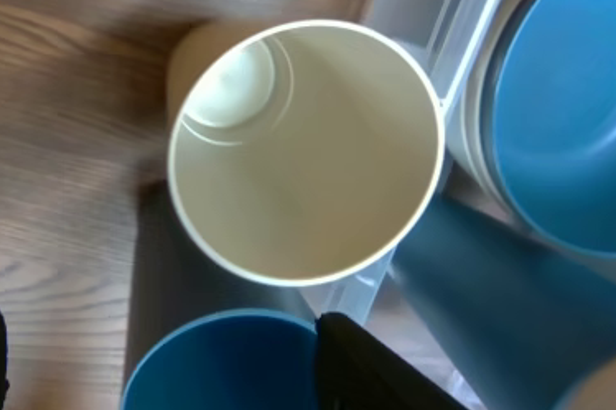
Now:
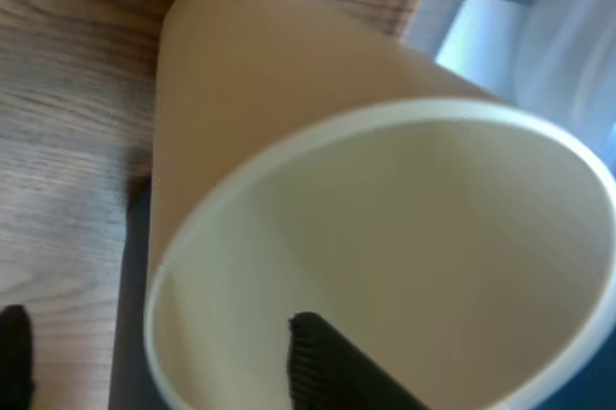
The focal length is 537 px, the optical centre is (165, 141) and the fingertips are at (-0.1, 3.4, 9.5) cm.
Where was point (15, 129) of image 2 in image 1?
[53, 139]
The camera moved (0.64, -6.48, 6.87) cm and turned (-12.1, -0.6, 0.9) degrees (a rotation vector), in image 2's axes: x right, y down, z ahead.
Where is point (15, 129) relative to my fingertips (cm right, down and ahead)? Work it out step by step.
In image 1: (53, 139)
Lens distortion: small
Corrected for the turn = (53, 139) rotated by (12.1, 0.6, -0.9) degrees = (55, 26)
Disparity in y = 26 - 129 = -103 px
Pixels from centre = 26 - 141 = -115 px
Depth = (focal length * move down - pixels from centre * move ahead) / disparity = (537 * (-6.48) - (-115) * 6.87) / (-103) = (-3479.76 - (-790.05)) / (-103) = -2689.71 / (-103) = 26.1 cm
Right of the camera = (x - centre x) * depth / focal length = (15 - 165) * 26.1 / 537 = -7.3 cm
Down from the camera = (y - centre y) * depth / focal length = (129 - 141) * 26.1 / 537 = -0.6 cm
Offset = (right, down, depth) - fingertips = (-7.3, -0.6, 26.1) - (-0.1, 3.4, 9.5) = (-7.2, -4.0, 16.6) cm
Between the fingers? no
